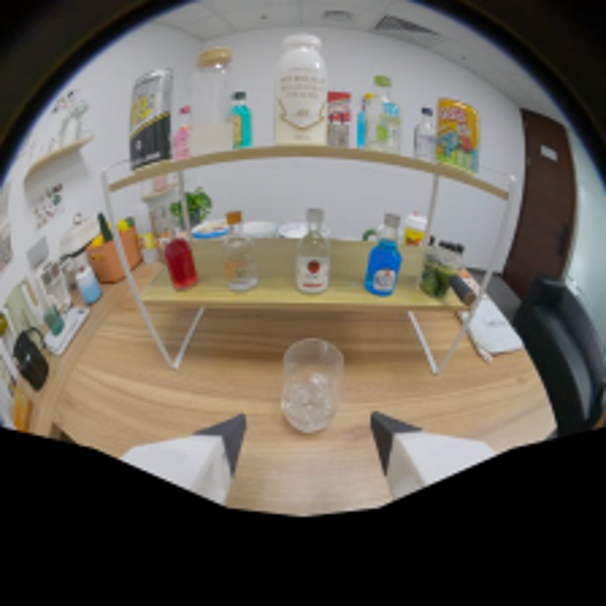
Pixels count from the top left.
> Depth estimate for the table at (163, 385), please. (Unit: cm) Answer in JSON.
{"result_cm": 34}
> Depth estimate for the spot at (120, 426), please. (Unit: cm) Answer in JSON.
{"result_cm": 26}
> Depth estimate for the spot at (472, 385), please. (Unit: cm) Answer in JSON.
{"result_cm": 34}
